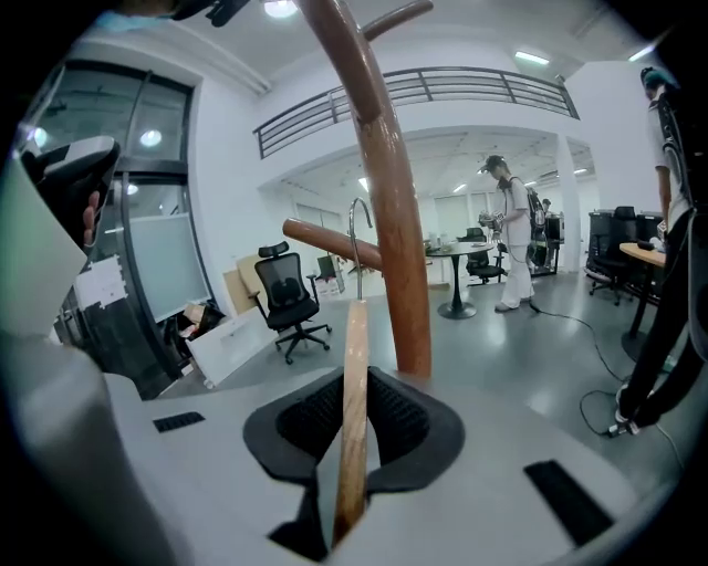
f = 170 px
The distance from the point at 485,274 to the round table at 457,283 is 1.29 m.
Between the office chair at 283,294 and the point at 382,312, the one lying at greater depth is the point at 382,312.
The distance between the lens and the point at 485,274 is 2.48 m.
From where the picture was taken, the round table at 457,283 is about 1.75 m away.
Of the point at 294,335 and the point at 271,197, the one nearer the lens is the point at 294,335.
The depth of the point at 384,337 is 1.89 m.
